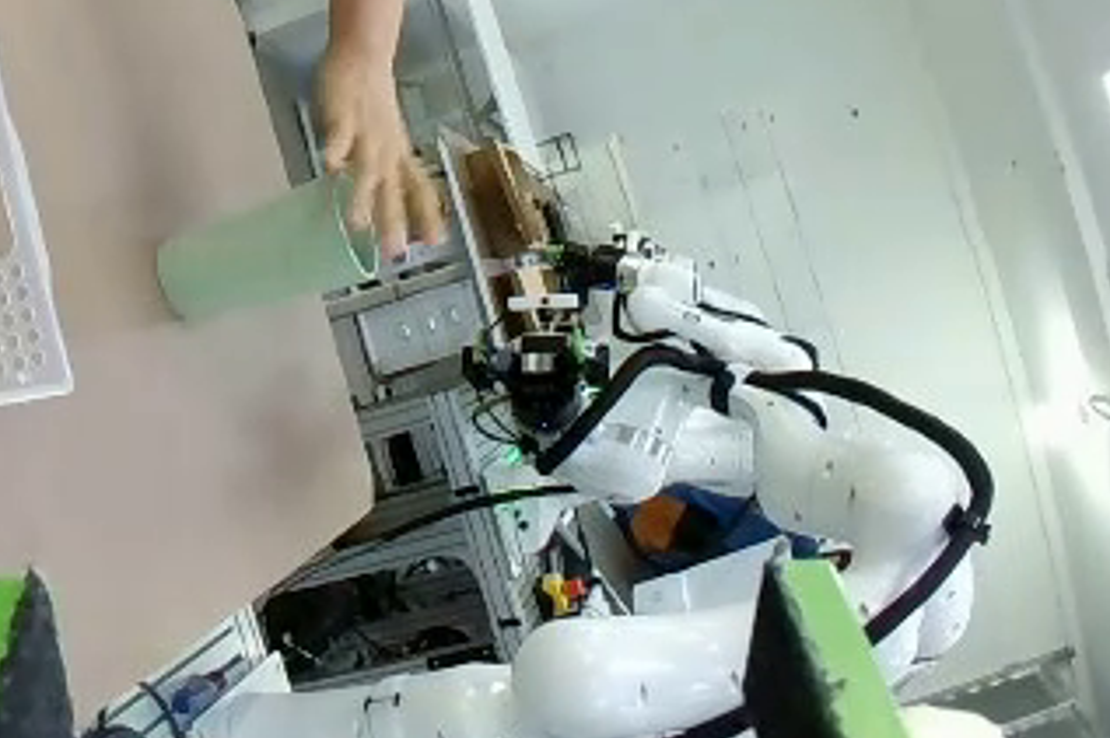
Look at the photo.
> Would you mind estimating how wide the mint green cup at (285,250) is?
around 69 millimeters
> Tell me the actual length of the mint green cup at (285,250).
around 156 millimeters
